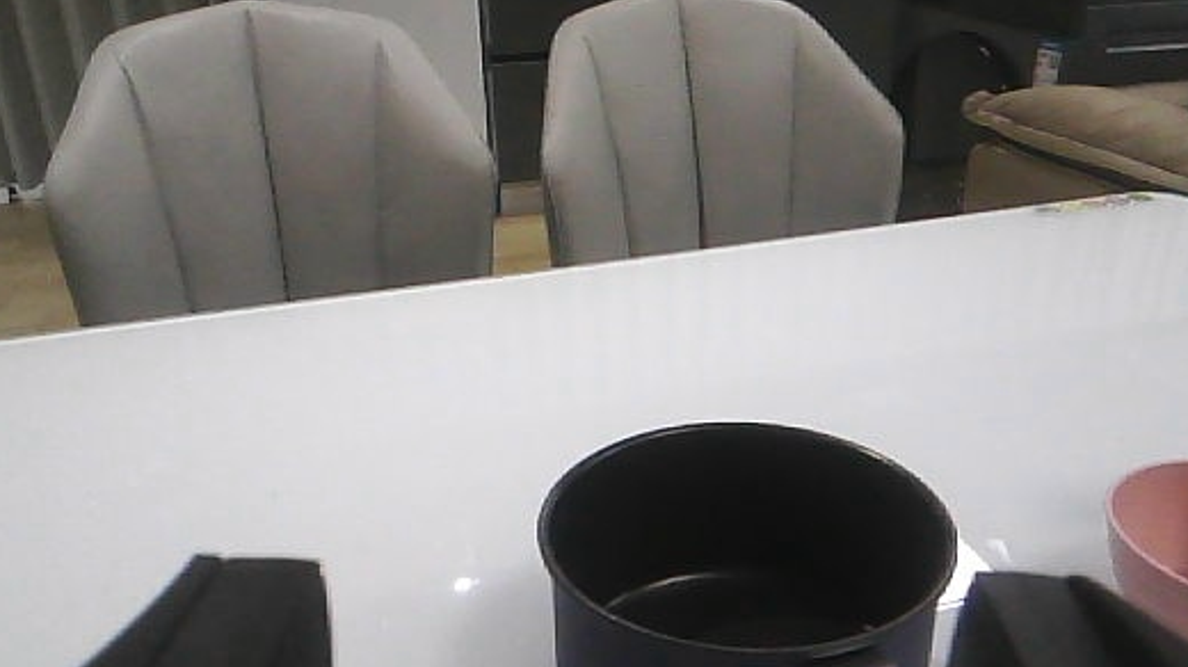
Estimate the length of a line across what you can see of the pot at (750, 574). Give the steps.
Actual size ≈ 14.1 cm
Opposite edges: (556, 619), (933, 619)
Size in the image = 933 - 556 = 377 px
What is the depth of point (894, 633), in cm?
39.5
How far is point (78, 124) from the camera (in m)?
1.20
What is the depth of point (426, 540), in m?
0.60
